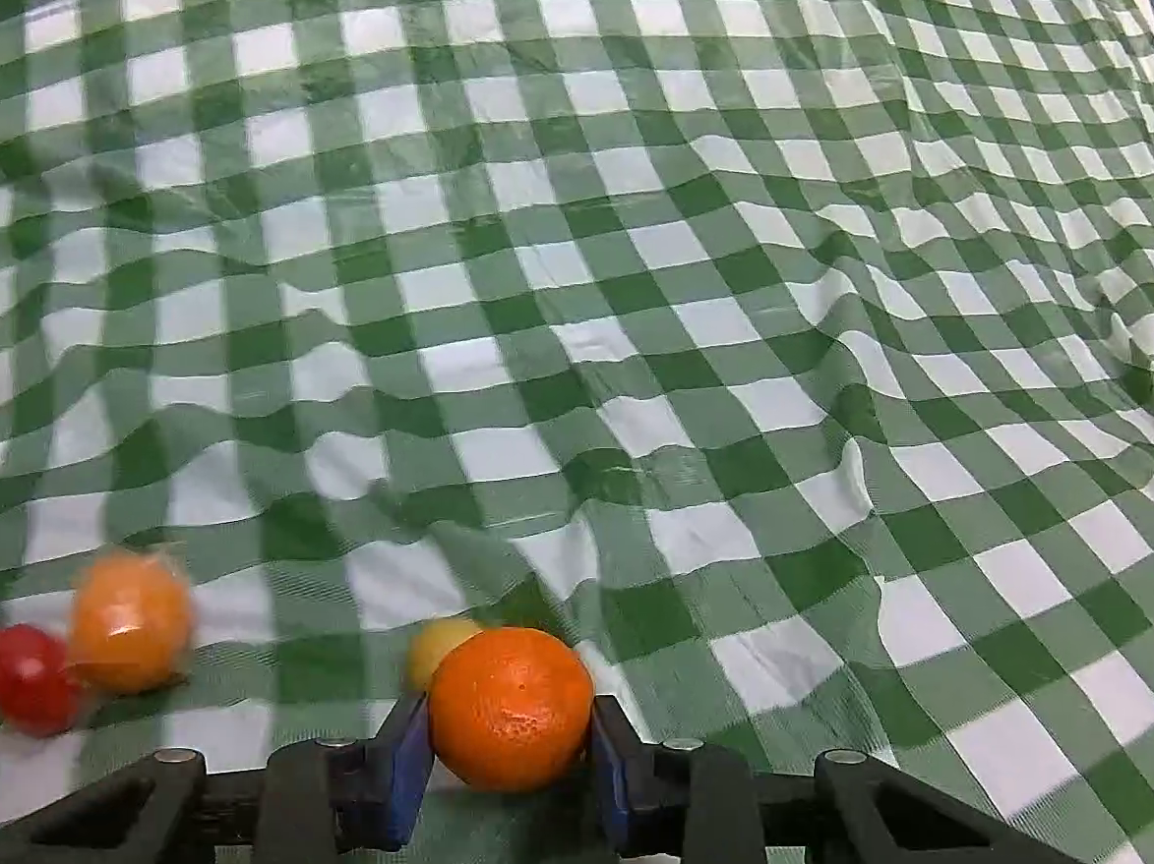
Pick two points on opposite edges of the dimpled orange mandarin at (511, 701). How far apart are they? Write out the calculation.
Real size ≈ 3.2 cm
Opposite edges: (511, 627), (511, 793)
Apparent size = 793 - 627 = 166 px
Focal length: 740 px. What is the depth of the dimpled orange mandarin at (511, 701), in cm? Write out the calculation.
Distance = focal length * real size / apparent size = 740 * 3.2 / 166 = 14.3 cm
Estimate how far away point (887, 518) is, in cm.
23.3
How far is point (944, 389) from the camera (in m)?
0.295
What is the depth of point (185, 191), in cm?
33.2
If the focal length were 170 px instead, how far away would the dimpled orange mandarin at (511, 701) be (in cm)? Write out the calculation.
Distance = focal length * real size / apparent size = 170 * 3.2 / 166 = 3.3 cm
